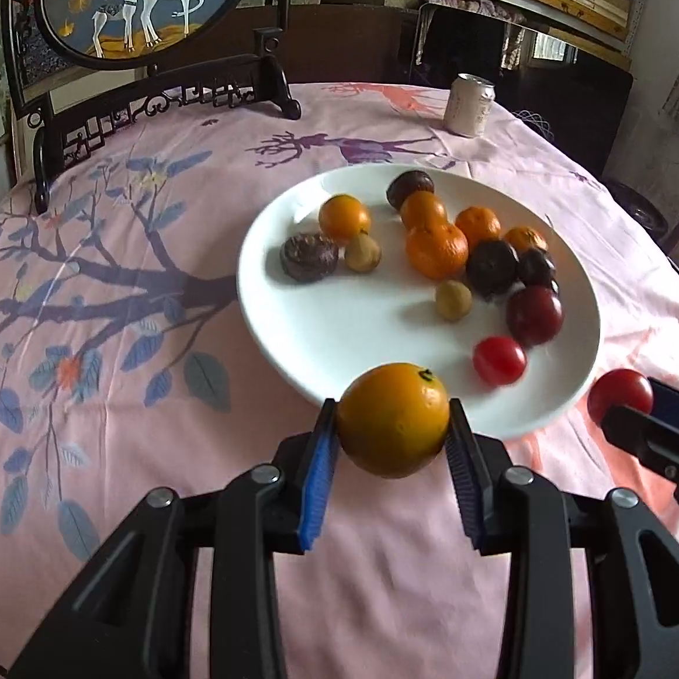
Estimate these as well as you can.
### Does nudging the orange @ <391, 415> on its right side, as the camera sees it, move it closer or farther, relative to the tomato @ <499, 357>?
Farther

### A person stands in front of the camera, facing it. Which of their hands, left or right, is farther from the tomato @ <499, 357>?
Right

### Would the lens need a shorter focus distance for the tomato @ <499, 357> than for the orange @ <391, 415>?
No

